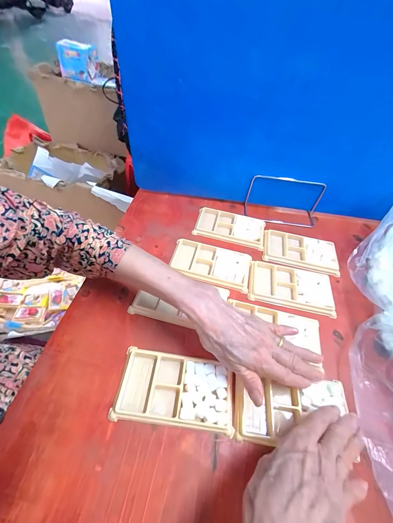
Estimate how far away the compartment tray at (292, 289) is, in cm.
39.4
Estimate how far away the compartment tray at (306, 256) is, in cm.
44.6
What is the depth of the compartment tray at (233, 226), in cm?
47.1
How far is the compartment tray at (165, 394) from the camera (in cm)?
28.3
